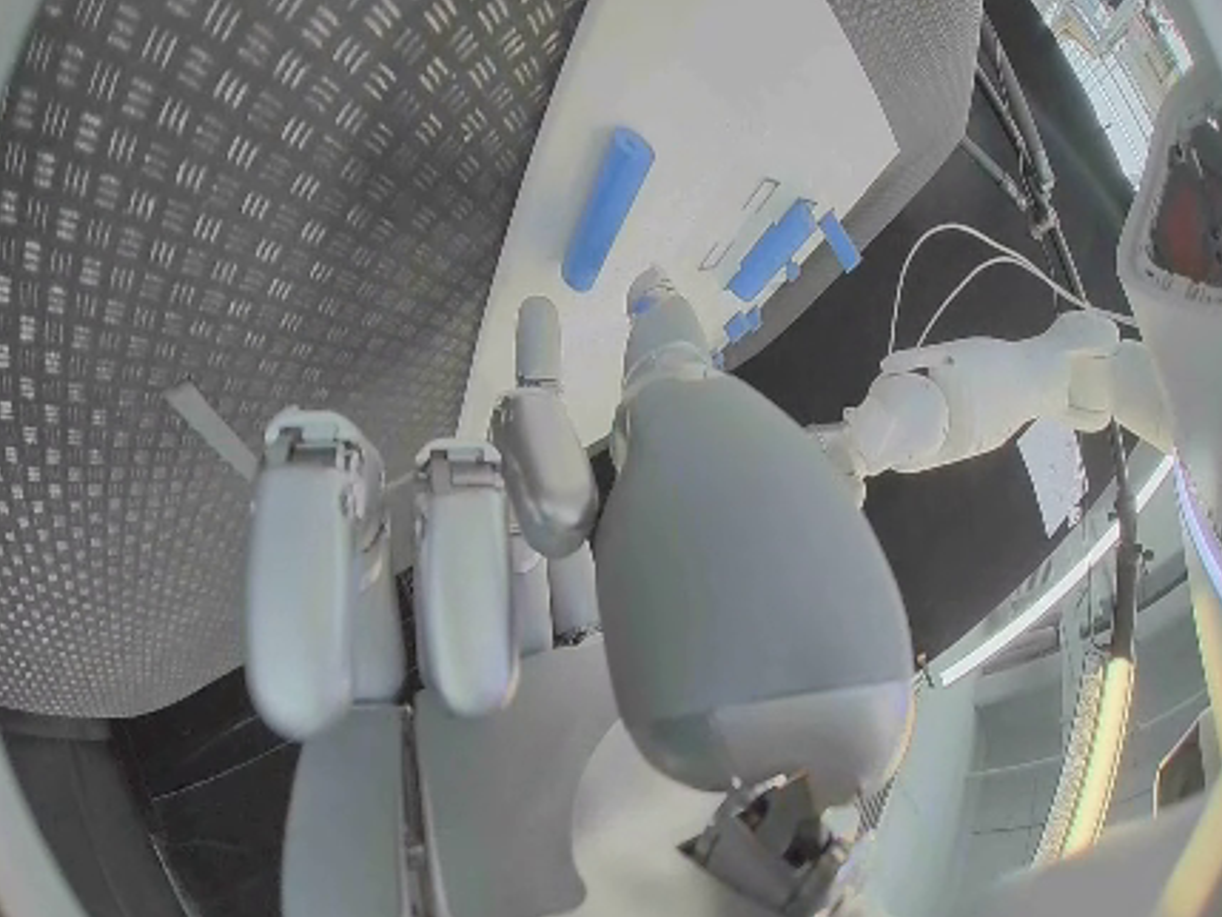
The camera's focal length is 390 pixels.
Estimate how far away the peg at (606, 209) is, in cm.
11.5
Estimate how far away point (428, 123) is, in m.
0.077
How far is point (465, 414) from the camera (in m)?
0.203
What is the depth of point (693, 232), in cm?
18.9
